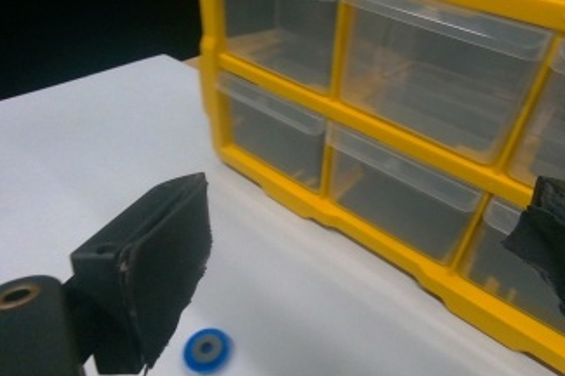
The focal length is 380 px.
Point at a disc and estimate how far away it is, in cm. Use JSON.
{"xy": [206, 350], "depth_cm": 24.3}
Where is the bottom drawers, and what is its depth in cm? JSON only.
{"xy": [400, 195], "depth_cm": 27.8}
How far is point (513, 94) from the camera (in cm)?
19.7
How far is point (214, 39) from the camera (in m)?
0.316
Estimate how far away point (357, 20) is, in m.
0.232
